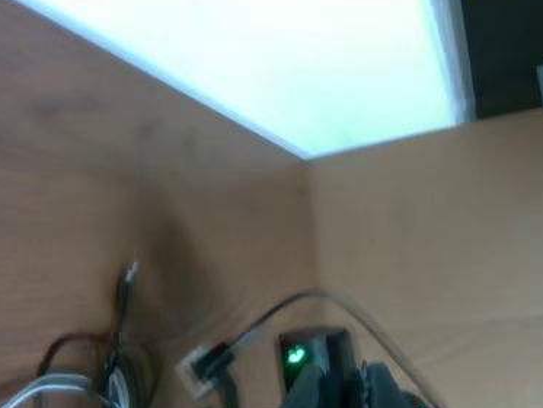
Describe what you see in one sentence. A blurry view of a brown corner below a bright white area, with several cables and a dark device showing a green light near the bottom.
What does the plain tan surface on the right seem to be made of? Cardboard or thin wood
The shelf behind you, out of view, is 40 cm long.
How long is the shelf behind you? 40 cm
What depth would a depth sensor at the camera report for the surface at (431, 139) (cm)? 100.2 centimeters.
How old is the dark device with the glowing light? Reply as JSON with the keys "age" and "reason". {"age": null, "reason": "The photo can't show how old the device is."}
